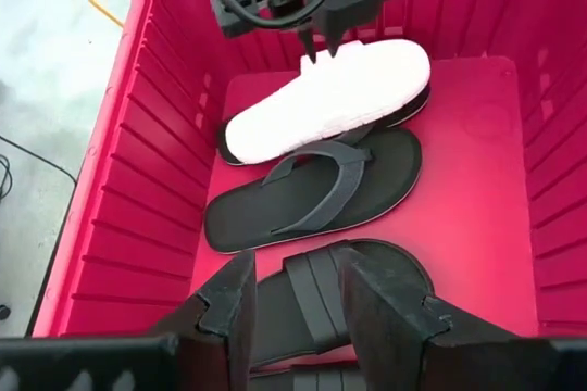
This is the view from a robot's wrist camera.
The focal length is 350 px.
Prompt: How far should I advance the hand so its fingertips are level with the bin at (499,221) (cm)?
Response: About 25.4 cm.

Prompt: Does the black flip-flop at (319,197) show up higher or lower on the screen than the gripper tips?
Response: Higher.

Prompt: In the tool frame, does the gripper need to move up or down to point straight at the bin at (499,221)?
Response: Down.

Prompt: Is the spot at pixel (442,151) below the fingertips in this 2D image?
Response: No.

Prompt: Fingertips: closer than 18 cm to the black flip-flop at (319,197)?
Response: No.

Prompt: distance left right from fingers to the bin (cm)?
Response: 24.5 cm right.

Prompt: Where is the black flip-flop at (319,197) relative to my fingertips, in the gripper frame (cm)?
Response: 5.2 cm right; 8.3 cm down; 29.2 cm forward.

